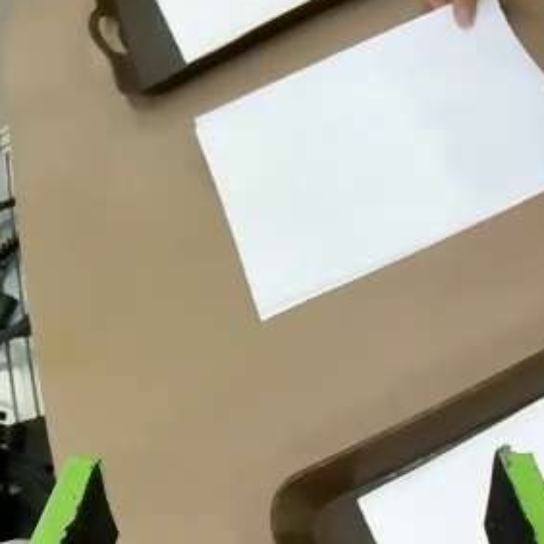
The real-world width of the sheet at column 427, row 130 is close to 29.4 centimeters.
